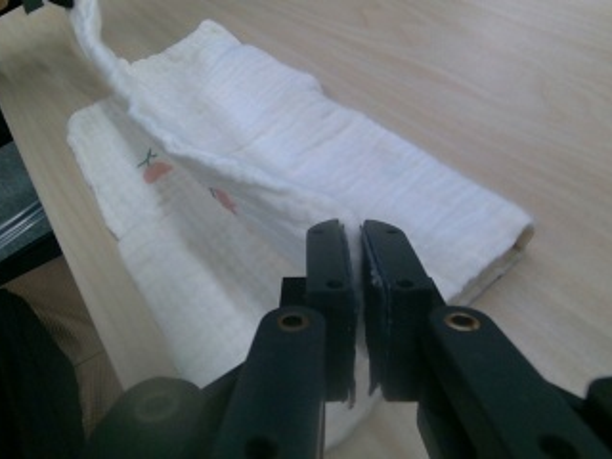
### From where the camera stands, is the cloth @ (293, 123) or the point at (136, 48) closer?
The cloth @ (293, 123).

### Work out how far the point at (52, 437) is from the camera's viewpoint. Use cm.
23.0 cm.

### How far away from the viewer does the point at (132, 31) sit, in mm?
356 mm.

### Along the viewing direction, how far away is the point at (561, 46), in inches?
8.9 in.

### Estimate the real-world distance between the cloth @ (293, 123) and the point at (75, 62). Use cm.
24.1 cm.

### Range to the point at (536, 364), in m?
0.142 m.

